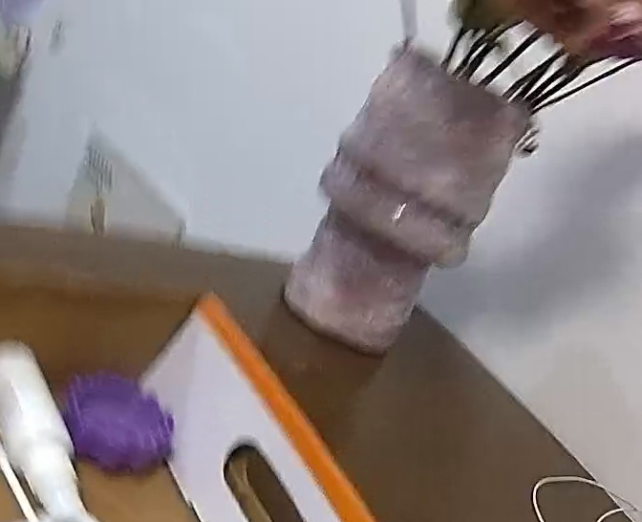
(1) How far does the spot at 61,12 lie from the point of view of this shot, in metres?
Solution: 1.67 m
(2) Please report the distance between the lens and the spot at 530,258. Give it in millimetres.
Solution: 723 mm
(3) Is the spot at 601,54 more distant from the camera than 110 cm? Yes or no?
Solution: no
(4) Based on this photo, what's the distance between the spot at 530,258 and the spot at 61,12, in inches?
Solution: 56 in
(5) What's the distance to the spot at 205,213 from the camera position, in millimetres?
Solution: 1147 mm
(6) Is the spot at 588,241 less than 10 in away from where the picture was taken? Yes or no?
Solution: no
